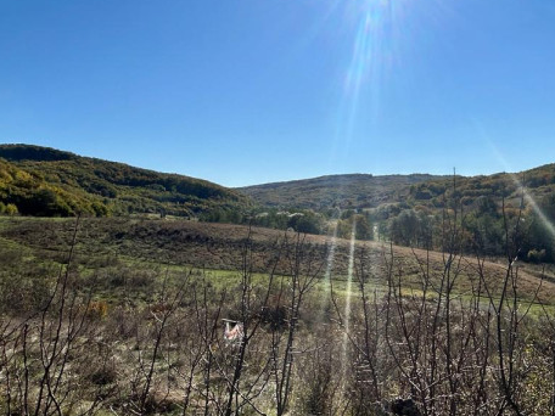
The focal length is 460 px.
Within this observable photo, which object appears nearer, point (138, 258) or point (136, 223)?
point (138, 258)

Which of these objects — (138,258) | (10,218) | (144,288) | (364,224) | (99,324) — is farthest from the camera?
(10,218)

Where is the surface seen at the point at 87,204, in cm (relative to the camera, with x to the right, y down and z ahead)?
(-1282, -37, 3431)

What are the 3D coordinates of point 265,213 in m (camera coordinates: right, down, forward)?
(-0.11, 0.06, 6.91)

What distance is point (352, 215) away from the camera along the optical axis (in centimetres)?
1392

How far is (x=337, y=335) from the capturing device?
8.80 m

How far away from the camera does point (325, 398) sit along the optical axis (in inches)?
308

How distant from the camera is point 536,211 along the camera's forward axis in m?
4.13

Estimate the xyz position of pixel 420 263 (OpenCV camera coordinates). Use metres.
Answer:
(1.09, 0.41, 3.40)

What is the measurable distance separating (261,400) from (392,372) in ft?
10.6

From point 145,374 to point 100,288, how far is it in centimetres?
776

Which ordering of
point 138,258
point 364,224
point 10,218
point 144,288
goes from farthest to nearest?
point 10,218, point 138,258, point 144,288, point 364,224

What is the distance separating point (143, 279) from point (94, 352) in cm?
1140

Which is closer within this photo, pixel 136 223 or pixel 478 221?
pixel 478 221

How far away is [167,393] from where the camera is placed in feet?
25.9

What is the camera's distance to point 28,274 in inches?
599

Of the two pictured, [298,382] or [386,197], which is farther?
[386,197]

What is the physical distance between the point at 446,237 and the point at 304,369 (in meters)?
5.56

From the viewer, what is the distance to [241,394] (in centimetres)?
322

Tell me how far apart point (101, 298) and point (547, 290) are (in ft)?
39.2

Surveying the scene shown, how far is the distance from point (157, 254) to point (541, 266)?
22078 mm

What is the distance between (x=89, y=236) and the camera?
2547 cm

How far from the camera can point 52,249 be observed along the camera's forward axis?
20582 mm
